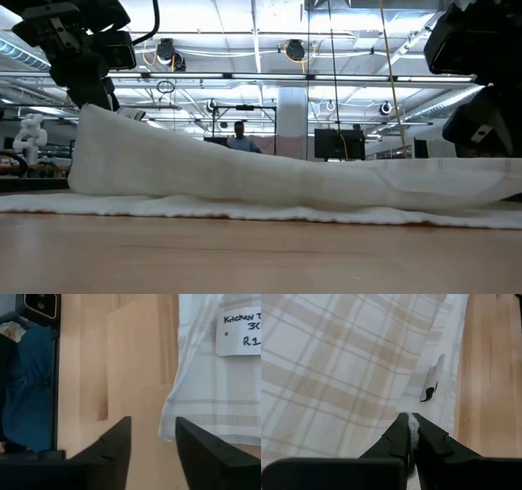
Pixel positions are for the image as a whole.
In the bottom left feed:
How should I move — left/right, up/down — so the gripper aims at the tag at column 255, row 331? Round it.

Lining the jaws up with the tag at column 255, row 331 requires a translation of 8cm right and 5cm up.

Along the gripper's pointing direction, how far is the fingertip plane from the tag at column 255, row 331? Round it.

To be level with the tag at column 255, row 331, the gripper must still advance 4cm.

